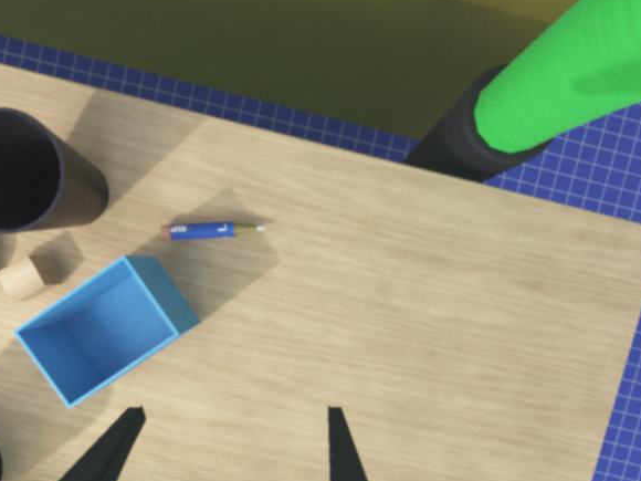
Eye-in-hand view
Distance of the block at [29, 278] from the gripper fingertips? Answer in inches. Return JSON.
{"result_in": 12.5}
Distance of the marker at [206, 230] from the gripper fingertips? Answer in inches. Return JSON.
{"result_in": 9.8}
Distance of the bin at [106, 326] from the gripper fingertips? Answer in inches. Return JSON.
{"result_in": 11.5}
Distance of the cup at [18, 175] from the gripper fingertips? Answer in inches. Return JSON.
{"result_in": 13.3}
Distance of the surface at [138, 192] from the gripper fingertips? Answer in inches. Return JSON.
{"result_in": 11.9}
